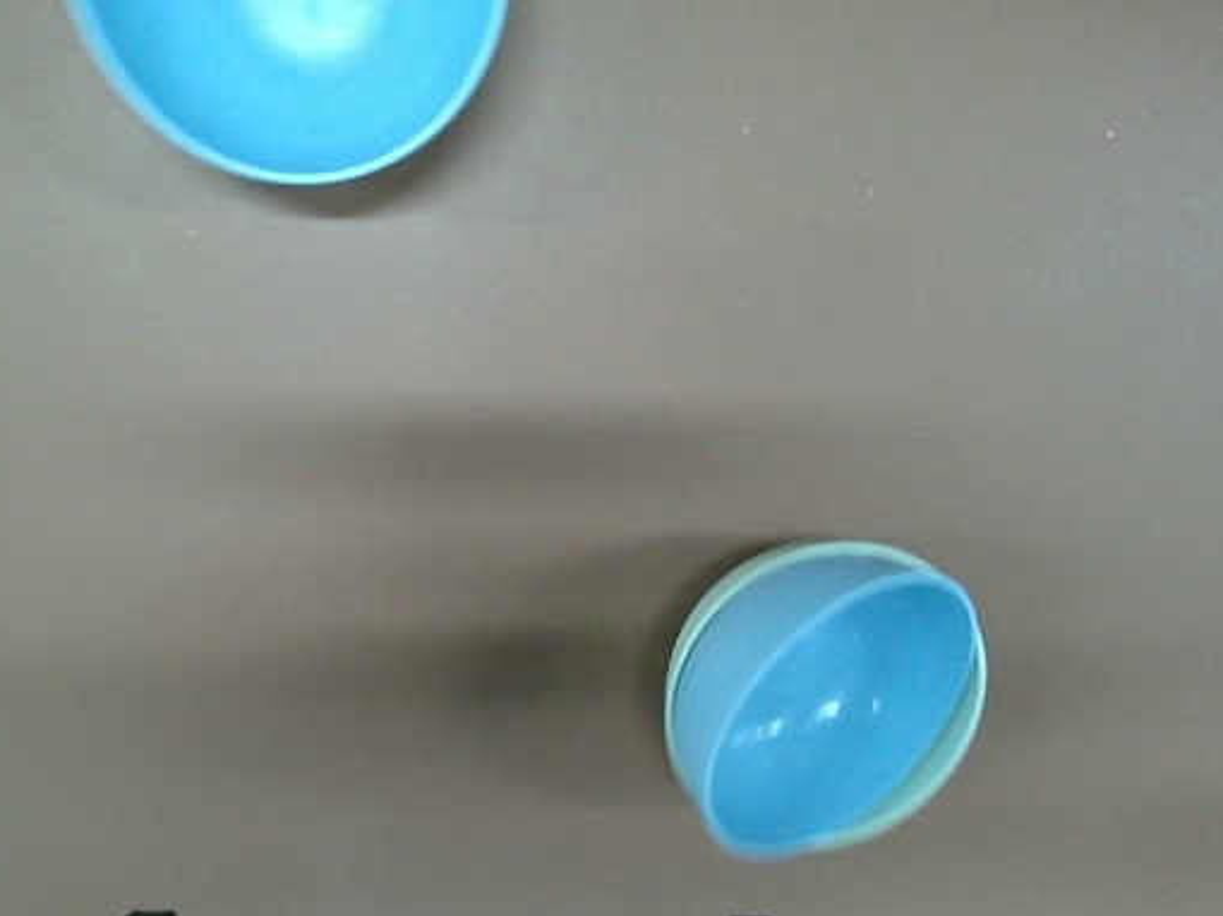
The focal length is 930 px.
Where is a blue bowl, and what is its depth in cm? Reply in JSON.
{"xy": [276, 89], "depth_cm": 32.9}
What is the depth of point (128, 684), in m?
0.402
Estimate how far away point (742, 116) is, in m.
0.355
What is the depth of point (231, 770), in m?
0.421
